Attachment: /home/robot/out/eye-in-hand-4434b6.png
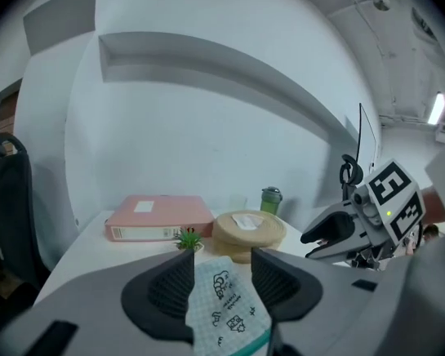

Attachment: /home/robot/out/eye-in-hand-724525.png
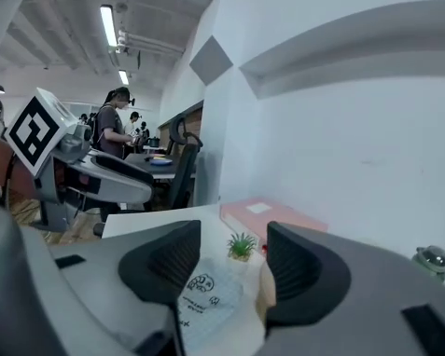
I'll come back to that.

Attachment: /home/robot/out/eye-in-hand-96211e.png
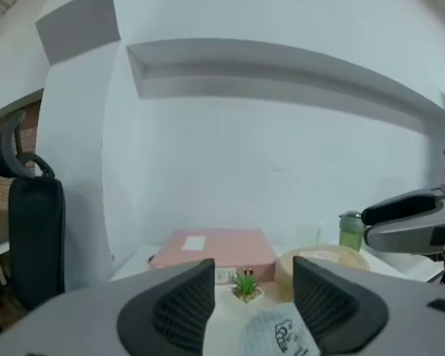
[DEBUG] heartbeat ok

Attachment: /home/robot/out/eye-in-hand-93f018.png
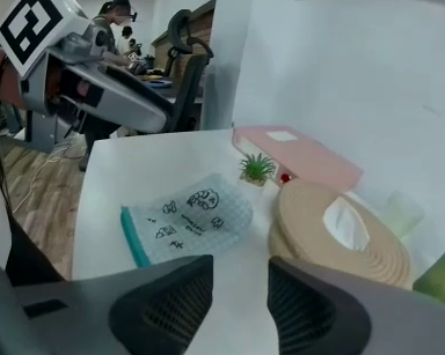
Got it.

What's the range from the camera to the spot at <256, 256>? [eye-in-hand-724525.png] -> It's about 36.9 cm away.
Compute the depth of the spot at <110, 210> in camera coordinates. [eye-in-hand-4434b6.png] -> Looks like 48.6 cm.
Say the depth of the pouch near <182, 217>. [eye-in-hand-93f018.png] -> Looks like 26.1 cm.
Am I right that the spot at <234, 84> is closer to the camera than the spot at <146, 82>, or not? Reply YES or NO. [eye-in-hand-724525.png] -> YES
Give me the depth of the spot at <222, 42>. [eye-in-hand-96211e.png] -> Its depth is about 48.6 cm.
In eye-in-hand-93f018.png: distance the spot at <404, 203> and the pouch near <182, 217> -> It's about 42.5 cm.
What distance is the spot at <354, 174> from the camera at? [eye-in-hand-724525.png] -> It's 37.3 cm away.
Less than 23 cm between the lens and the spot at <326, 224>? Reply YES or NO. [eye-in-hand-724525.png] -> NO
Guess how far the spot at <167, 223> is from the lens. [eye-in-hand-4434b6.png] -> It's roughly 31.5 cm from the lens.
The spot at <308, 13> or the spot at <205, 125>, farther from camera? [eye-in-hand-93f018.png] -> The spot at <205, 125> is the farther one.
